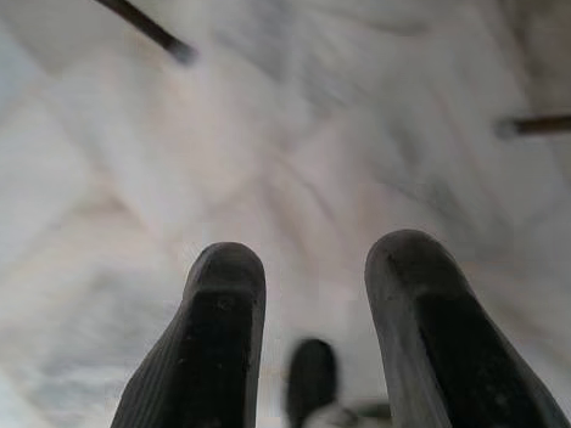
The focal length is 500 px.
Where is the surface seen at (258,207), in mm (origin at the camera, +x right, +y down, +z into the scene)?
(-36, -8, 663)

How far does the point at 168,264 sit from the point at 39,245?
16.7 centimetres

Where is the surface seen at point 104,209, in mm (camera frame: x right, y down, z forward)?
(-238, -5, 644)

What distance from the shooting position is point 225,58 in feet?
2.25

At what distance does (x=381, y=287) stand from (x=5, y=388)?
659mm

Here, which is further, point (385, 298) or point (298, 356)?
point (298, 356)

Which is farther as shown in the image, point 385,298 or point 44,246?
point 44,246

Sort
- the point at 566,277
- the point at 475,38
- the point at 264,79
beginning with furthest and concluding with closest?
the point at 475,38, the point at 566,277, the point at 264,79

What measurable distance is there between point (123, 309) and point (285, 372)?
0.23m

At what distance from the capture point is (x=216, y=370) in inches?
2.42

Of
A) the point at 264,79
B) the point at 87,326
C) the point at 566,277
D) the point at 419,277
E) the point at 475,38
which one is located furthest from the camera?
the point at 475,38

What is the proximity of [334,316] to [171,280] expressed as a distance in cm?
22.1

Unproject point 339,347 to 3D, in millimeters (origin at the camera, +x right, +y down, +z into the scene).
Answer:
(71, 178, 645)

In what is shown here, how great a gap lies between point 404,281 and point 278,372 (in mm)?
585

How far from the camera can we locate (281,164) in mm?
673

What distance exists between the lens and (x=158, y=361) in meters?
0.07

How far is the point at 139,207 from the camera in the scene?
2.129 feet

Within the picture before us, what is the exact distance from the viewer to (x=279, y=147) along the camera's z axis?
0.68m

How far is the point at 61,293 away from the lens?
0.62 meters

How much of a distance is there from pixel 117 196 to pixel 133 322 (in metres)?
0.17

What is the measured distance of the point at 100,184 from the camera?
0.65 meters

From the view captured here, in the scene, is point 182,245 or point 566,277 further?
point 566,277

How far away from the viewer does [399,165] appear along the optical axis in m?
0.70
